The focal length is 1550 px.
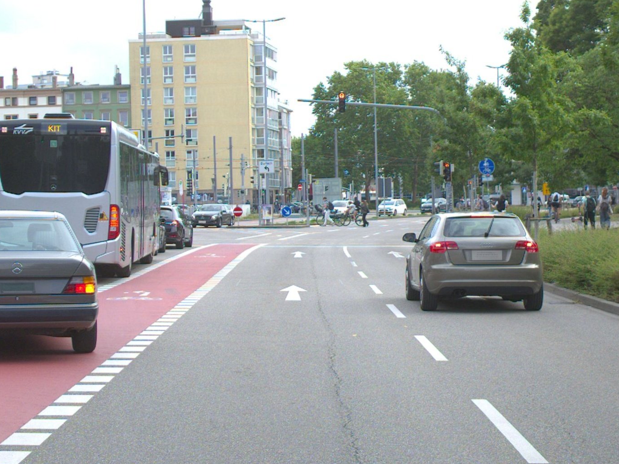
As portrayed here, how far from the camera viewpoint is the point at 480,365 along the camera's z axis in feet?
48.2

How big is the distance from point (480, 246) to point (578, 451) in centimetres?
1197

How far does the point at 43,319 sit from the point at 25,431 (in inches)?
163

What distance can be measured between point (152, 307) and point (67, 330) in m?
7.96

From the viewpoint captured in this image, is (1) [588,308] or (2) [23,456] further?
(1) [588,308]

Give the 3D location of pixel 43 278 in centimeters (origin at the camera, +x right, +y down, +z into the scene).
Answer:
(-246, 43, 1431)

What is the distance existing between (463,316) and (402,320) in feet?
3.86

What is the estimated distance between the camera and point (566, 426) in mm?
10743

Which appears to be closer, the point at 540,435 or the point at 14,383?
the point at 540,435

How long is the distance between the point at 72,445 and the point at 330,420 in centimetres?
206

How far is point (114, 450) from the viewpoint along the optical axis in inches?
379

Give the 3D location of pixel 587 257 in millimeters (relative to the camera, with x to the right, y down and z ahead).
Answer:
(4517, 416, 25170)

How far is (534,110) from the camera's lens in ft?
111

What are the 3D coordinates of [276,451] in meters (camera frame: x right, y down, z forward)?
(-0.21, 1.36, 9.64)

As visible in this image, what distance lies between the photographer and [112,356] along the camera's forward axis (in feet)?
50.2

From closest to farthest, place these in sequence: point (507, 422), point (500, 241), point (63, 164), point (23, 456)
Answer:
point (23, 456) < point (507, 422) < point (500, 241) < point (63, 164)

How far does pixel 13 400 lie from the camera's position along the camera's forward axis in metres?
11.9

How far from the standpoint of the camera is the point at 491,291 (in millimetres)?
21405

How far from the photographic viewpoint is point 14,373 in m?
13.7

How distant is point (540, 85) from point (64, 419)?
2544cm

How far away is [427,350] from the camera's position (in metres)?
16.1

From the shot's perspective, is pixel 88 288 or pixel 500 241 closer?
pixel 88 288

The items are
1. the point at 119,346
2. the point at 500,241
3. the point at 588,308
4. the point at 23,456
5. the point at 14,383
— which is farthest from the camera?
the point at 588,308
